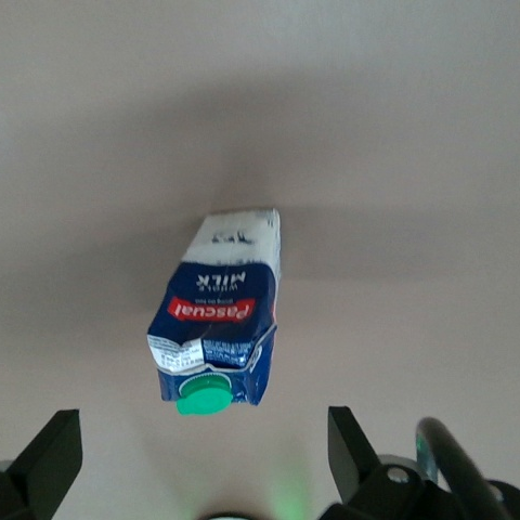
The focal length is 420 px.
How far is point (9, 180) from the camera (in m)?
0.425
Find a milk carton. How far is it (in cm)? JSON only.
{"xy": [211, 330], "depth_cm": 25.2}
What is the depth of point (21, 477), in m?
0.112
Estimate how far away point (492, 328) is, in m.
0.446
